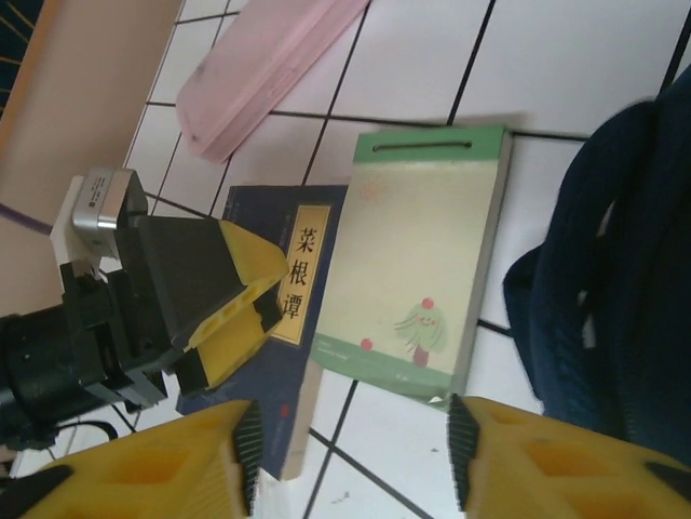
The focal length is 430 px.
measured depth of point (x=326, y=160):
30.3 cm.
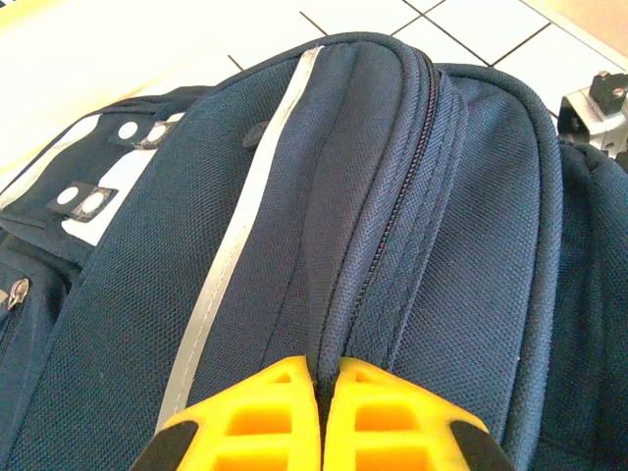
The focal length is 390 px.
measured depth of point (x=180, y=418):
6.5 cm.
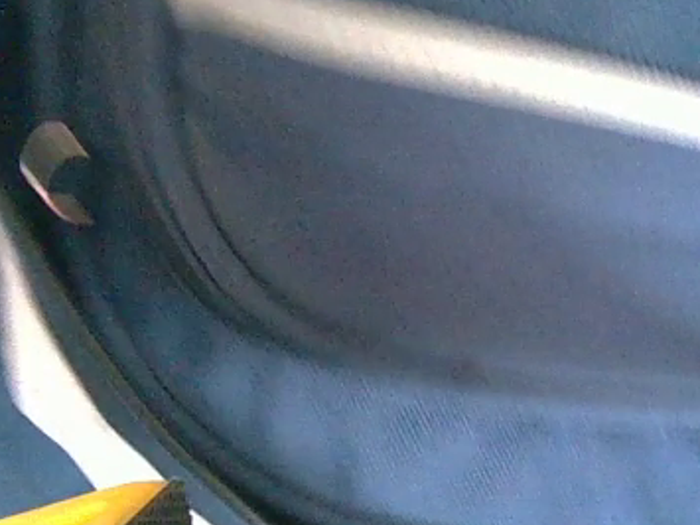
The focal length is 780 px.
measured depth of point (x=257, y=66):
13.2 cm.
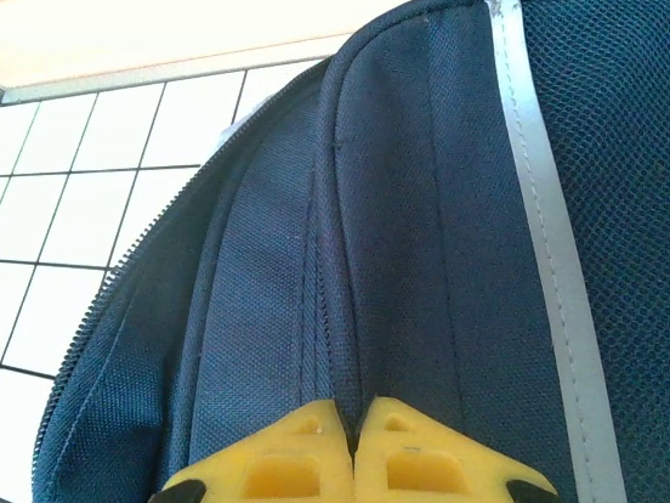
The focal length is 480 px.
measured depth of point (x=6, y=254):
50.0 cm.
